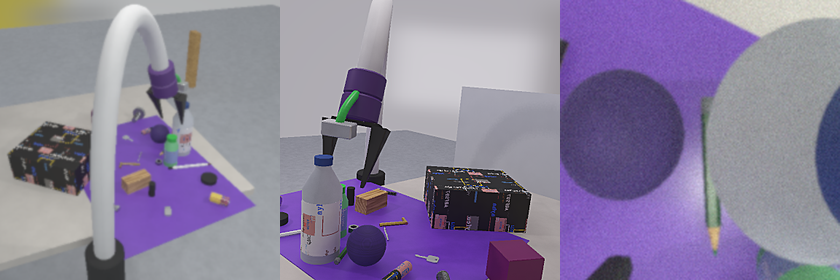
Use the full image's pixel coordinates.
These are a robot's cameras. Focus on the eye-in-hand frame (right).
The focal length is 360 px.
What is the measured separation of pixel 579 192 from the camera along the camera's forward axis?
0.727 ft

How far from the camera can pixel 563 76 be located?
22.0 centimetres

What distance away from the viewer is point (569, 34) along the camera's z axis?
0.219 metres

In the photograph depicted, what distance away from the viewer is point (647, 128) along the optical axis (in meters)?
0.156

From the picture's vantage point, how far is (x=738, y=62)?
8.7 cm
